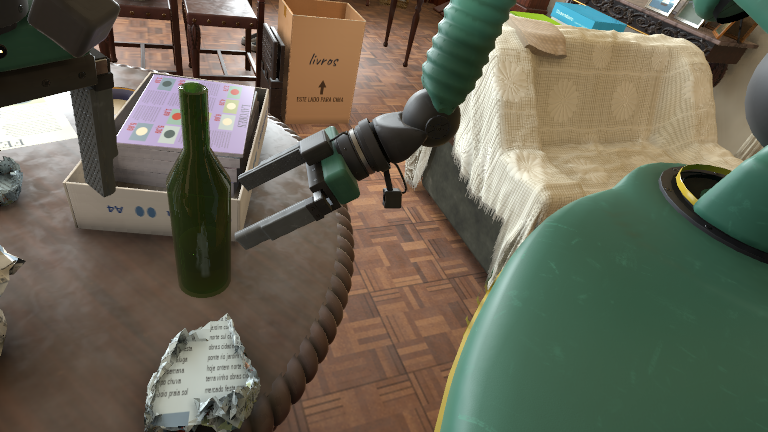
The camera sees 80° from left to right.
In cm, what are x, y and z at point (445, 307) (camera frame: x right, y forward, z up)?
(23.7, 174.9, -35.2)

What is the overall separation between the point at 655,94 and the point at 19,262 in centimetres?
250.3

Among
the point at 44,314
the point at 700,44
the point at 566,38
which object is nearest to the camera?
the point at 44,314

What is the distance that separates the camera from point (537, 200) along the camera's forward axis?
155.0 cm

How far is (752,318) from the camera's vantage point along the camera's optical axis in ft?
0.885

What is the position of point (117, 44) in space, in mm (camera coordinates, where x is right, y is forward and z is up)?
(-1583, 2701, 1019)

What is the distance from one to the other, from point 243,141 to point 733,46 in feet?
10.418

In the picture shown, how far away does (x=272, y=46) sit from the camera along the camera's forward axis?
7.634ft

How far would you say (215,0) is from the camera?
2571mm

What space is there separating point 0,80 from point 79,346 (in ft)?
1.353

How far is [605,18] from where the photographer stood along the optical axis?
2.420 metres

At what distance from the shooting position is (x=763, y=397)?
0.224m

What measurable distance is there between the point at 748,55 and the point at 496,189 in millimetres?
2412

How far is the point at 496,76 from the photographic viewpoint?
1701 mm

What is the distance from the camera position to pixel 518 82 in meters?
1.731

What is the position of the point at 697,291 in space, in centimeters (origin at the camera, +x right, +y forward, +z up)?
(19.3, 28.0, -4.6)

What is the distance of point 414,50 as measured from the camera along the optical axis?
13.335 feet

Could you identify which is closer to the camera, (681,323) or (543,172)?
(681,323)

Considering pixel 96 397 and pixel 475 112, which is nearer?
pixel 96 397

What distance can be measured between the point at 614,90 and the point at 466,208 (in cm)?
89.6

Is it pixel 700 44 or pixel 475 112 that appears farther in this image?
pixel 700 44

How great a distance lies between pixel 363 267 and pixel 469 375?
63.97 inches

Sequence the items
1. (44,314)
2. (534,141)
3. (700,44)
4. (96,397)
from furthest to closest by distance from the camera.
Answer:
(700,44), (534,141), (44,314), (96,397)
